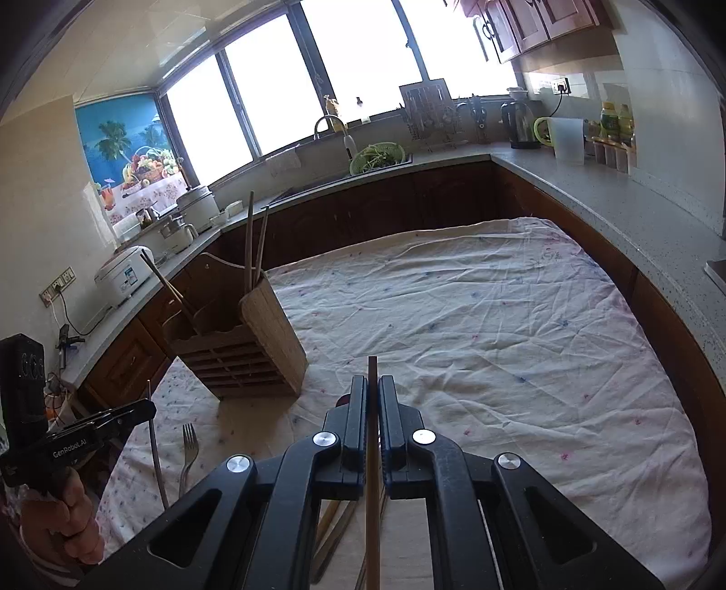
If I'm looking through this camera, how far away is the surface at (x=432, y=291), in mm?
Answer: 406
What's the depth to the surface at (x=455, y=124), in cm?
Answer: 118.4
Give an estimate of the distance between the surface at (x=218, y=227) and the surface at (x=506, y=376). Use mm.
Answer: 1646
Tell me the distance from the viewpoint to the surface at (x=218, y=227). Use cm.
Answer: 142.0
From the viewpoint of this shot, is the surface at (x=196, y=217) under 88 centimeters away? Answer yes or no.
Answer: No.
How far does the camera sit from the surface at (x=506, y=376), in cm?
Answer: 25.5
